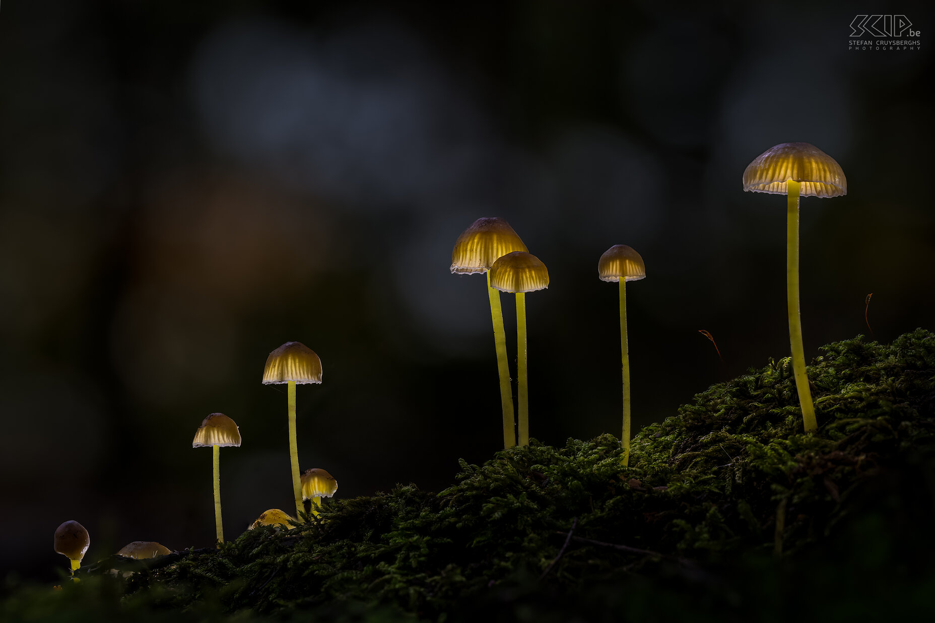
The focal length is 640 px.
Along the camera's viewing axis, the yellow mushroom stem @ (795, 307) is 9.8 cm out.
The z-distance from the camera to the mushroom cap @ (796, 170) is 9.7 cm.
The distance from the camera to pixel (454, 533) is 9.2 cm.
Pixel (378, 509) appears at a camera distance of 10.4 cm.
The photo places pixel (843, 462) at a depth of 8.2 cm.
